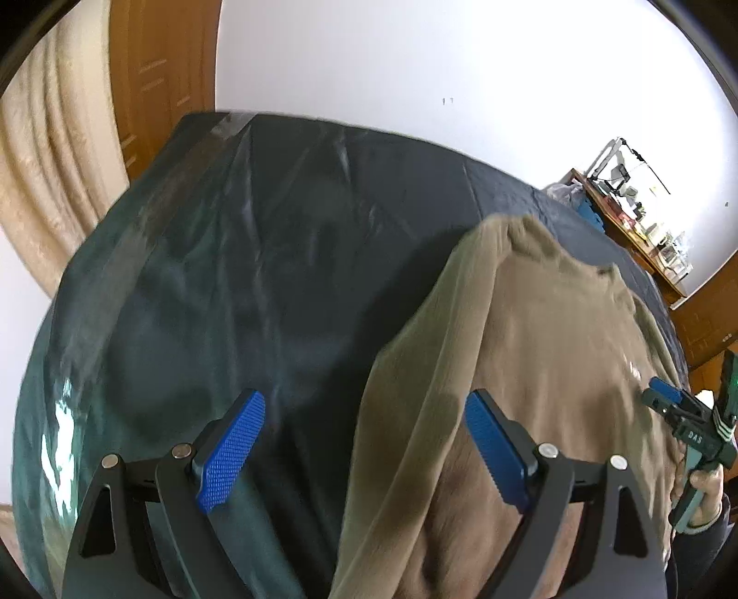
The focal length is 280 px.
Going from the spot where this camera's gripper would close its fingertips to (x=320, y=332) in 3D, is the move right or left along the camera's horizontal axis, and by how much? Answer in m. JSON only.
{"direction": "left", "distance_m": 0.030}

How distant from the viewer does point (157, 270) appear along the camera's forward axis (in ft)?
0.571

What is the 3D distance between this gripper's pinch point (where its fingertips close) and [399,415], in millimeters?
33

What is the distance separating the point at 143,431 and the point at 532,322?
0.306 meters

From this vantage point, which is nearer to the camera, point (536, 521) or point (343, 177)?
point (536, 521)

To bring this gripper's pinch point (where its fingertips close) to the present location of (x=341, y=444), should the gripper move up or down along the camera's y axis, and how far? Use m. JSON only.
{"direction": "down", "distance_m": 0.042}

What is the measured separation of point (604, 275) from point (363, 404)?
410 millimetres

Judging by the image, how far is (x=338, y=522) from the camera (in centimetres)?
12.5

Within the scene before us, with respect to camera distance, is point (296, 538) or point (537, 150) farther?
point (537, 150)

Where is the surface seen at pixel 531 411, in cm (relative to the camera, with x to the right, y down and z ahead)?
(12.3, 7.4, 17.4)

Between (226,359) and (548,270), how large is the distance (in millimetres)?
325

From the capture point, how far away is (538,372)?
0.195 meters

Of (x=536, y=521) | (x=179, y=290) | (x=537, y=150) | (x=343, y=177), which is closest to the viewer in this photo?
(x=536, y=521)

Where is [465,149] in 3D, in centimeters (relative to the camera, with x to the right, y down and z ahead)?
(59.1, -96.3, 139.4)

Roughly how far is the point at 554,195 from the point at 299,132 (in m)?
1.824

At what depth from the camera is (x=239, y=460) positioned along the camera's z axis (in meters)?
0.083

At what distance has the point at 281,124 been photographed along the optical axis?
1.056 feet

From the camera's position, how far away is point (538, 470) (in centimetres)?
6.1

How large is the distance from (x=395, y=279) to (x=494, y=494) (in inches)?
6.91

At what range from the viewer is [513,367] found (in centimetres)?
18.9

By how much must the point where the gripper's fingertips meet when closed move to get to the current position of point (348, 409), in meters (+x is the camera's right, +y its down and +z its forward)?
(-0.010, 0.024, 0.031)

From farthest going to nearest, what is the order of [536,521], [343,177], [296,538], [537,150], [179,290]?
[537,150] → [343,177] → [179,290] → [296,538] → [536,521]

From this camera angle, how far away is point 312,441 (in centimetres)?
14.7

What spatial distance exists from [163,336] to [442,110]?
162.8cm

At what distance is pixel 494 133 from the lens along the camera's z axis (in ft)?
4.150

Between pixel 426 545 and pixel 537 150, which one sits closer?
pixel 426 545

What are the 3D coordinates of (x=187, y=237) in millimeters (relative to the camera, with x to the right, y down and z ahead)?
(-149, -62, 196)
